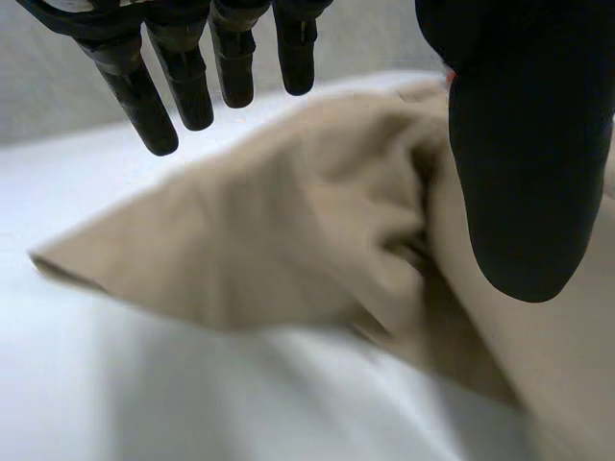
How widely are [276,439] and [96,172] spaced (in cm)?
37.7

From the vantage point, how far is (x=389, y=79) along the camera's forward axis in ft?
2.822

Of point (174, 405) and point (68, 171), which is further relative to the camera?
point (68, 171)

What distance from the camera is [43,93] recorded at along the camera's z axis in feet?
2.007

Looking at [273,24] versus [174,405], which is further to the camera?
[273,24]

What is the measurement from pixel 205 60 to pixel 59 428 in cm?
67.8

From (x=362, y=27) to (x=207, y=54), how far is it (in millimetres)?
392

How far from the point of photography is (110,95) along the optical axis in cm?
66.5

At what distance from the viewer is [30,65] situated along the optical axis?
589mm

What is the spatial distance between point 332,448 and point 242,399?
66 mm

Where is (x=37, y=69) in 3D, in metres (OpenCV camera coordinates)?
(-0.431, -0.262, 0.596)

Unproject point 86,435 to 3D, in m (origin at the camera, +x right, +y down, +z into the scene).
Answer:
(-0.131, 0.120, 0.221)

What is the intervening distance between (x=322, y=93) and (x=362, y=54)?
0.762 ft

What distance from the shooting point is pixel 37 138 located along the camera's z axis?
630 millimetres

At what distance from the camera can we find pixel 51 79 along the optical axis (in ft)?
2.000

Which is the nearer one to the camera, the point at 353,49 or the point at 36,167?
the point at 36,167

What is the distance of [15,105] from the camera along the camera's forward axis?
598 millimetres

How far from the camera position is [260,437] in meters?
0.234

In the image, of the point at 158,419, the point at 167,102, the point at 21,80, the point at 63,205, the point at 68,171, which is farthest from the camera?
the point at 167,102

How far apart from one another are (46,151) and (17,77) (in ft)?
0.462

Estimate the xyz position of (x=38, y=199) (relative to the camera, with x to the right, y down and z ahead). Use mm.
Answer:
(-282, -36, 391)

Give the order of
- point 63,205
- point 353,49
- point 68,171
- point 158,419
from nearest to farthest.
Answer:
point 158,419 → point 63,205 → point 68,171 → point 353,49

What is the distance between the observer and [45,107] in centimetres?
61.9
